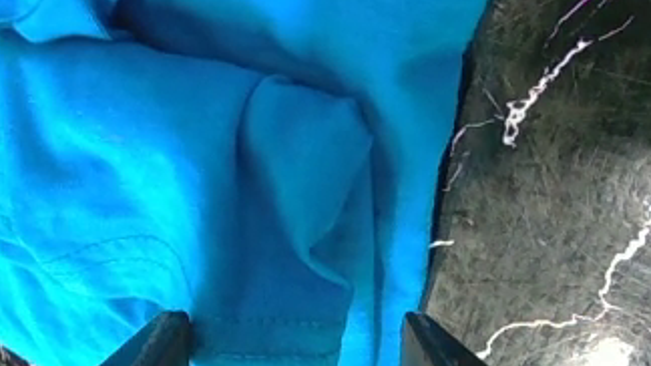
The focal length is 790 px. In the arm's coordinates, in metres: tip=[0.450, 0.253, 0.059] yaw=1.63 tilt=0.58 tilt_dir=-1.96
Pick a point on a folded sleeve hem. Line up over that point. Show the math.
Folded sleeve hem: pixel (290, 316)
Spot straight below the gripper: (326, 286)
Gap right in the image: about -0.003 m
Gap up in the image: about -0.004 m
Image right, in the arm's axes = (cos(yaw), sin(yaw)) = (cos(1.63), sin(1.63)) = (-0.059, 0.998)
Image up, in the arm's axes = (-sin(yaw), cos(yaw)) = (-0.998, -0.059)
Move = gap right * image right + gap up * image up = -0.003 * (-0.059, 0.998) + (-0.004) * (-0.998, -0.059) = (0.004, -0.003) m
Target = tip + move = (0.450, 0.253) + (0.004, -0.003) = (0.454, 0.250) m
Length of the move = sqrt(0.004^2 + (-0.003)^2) = 0.005 m
Lined up to begin with (within 0.02 m)? 0.005 < 0.02, so yes
